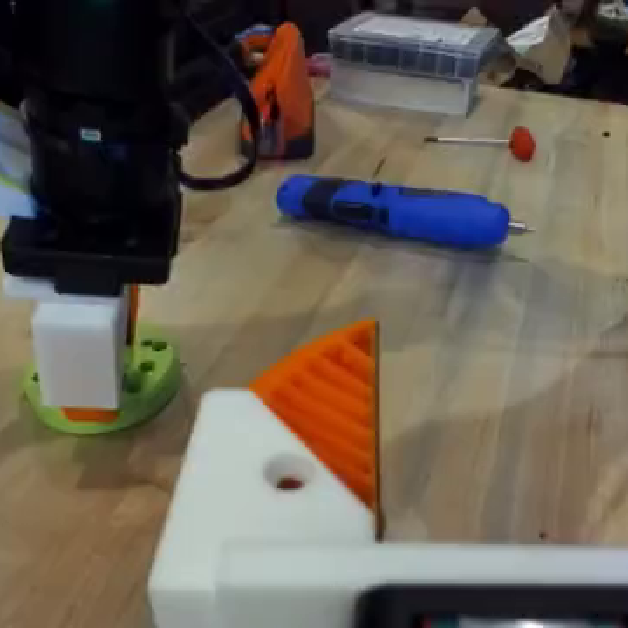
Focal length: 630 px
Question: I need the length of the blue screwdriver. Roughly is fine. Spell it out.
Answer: two hundred thirty-five millimetres

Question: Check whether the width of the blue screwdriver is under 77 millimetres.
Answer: yes

